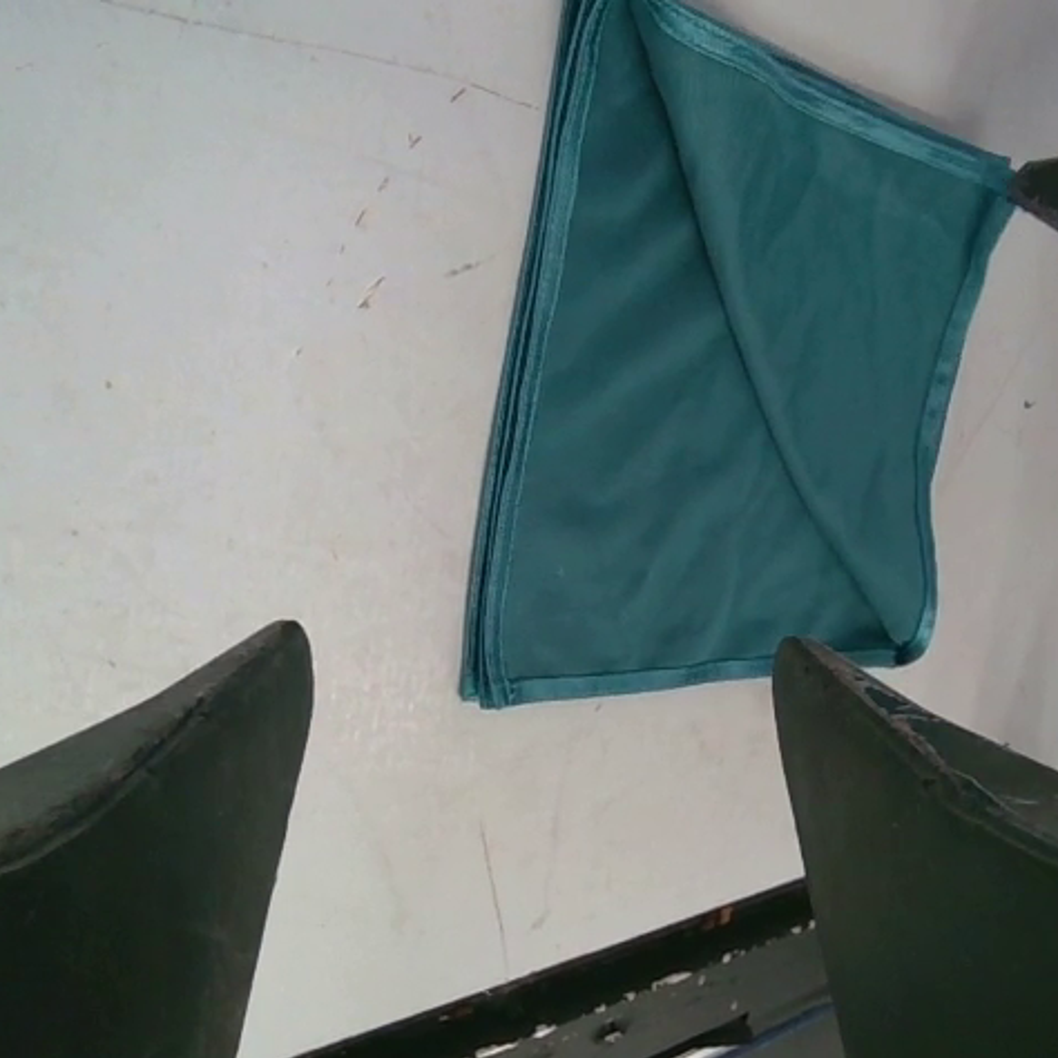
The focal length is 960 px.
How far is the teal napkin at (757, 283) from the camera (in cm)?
35.5
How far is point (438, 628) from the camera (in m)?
0.310
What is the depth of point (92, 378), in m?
0.230
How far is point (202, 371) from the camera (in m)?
0.245
